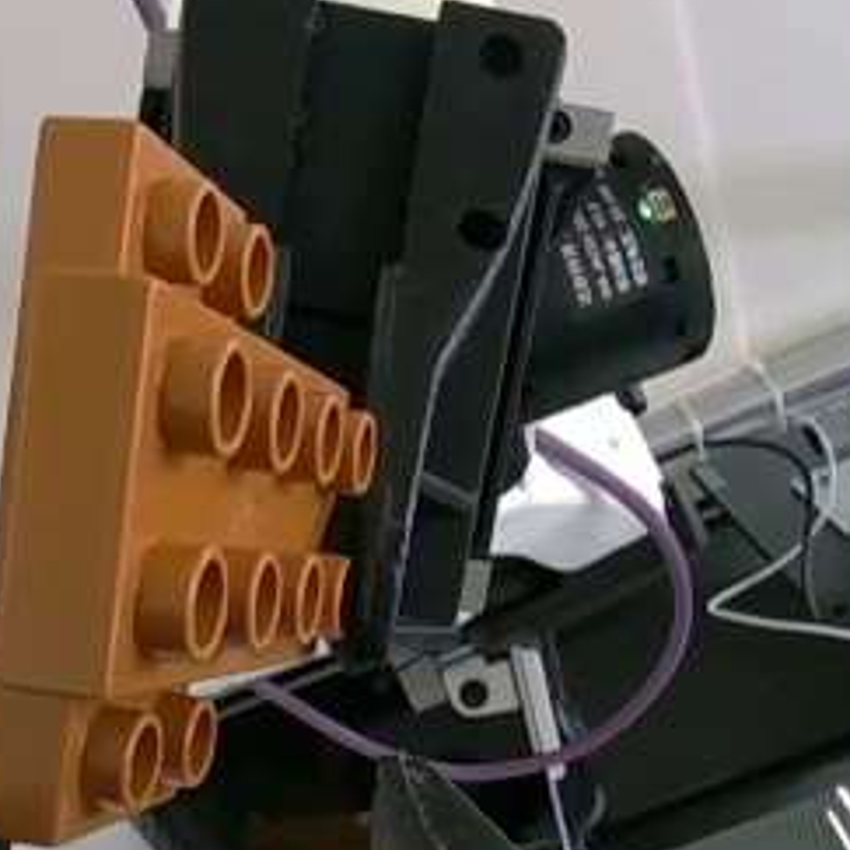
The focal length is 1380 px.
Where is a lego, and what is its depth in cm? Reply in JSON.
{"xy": [176, 459], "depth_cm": 11.2}
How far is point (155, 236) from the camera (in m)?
0.116
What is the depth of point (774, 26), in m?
0.718
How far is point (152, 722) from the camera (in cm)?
12.2
